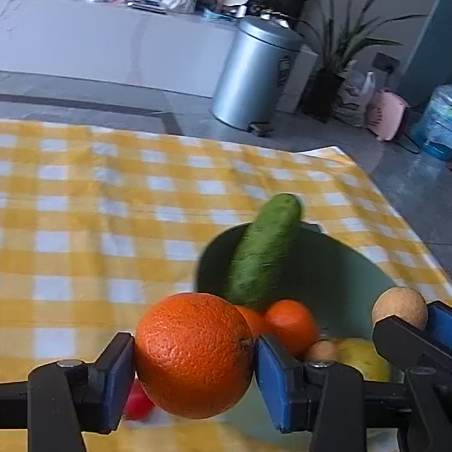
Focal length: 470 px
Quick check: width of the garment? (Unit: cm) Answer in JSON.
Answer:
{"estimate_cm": null}
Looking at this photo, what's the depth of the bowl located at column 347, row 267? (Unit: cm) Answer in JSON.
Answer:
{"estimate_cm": 40.1}
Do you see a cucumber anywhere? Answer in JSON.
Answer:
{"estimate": true}
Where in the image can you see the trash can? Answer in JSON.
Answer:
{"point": [257, 74]}
